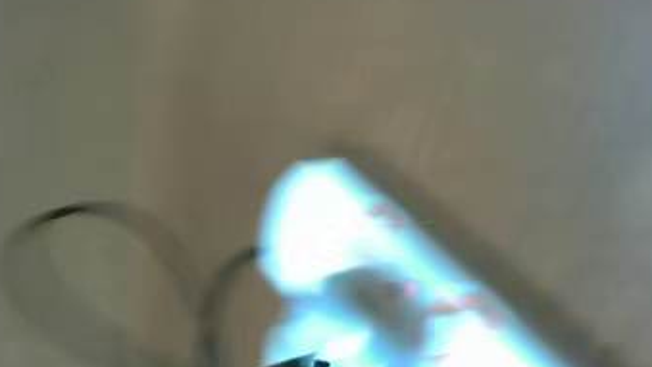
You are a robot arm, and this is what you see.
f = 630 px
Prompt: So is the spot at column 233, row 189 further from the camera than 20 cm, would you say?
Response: yes

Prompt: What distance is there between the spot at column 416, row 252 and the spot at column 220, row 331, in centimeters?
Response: Around 22.7 cm, point to point.

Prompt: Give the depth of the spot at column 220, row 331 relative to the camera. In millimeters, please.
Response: I'd estimate 412 mm.

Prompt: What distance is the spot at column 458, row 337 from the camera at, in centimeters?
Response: Maybe 20.3 cm.

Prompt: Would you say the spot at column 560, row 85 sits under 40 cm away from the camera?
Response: yes

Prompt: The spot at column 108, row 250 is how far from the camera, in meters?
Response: Approximately 0.582 m.

